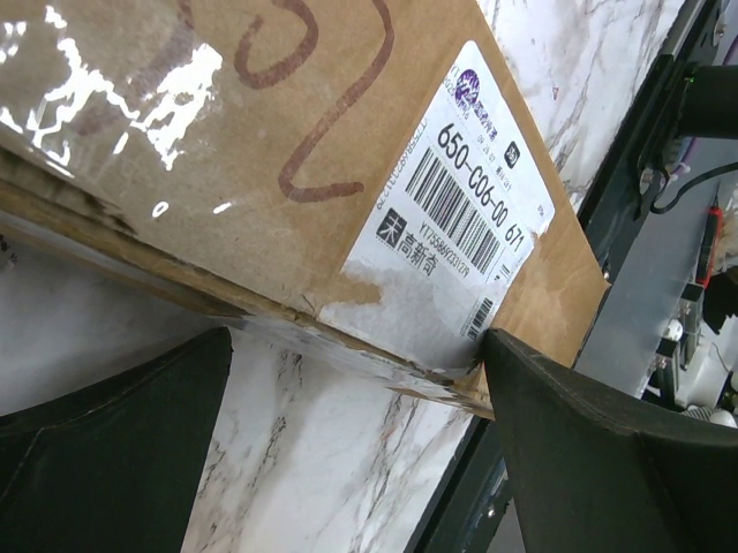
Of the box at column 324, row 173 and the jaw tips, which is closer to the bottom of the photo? the jaw tips
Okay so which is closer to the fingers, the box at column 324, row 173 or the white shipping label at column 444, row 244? the white shipping label
